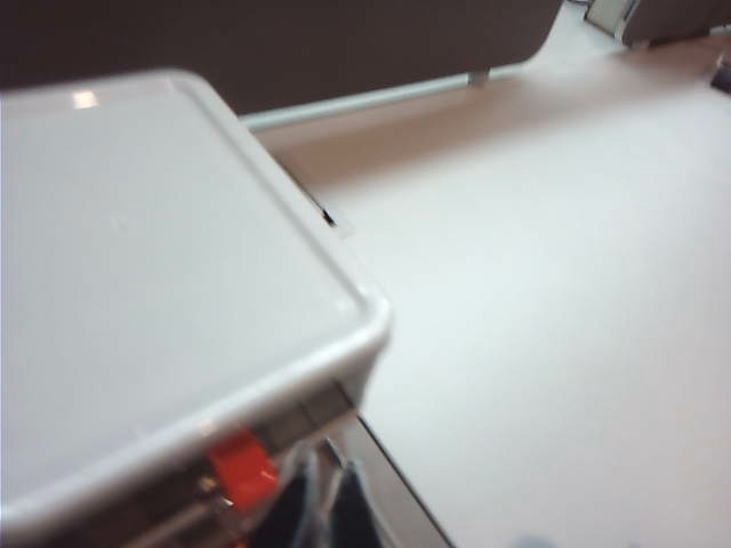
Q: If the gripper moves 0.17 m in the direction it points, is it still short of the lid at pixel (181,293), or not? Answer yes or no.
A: No
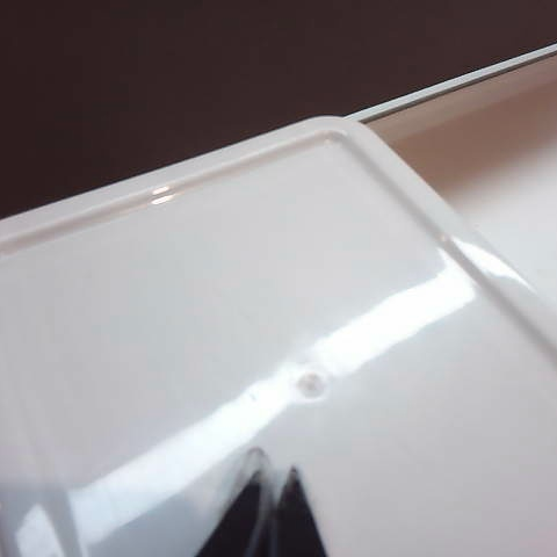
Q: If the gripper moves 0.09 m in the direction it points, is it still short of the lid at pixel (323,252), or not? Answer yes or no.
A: No
